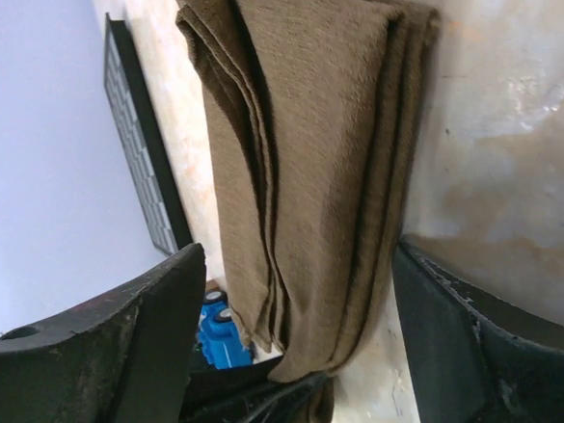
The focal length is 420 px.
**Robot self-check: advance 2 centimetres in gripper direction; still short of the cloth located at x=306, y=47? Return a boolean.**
True

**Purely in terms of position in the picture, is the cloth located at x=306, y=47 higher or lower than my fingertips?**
Higher

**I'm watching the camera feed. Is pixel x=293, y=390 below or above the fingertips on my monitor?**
Below

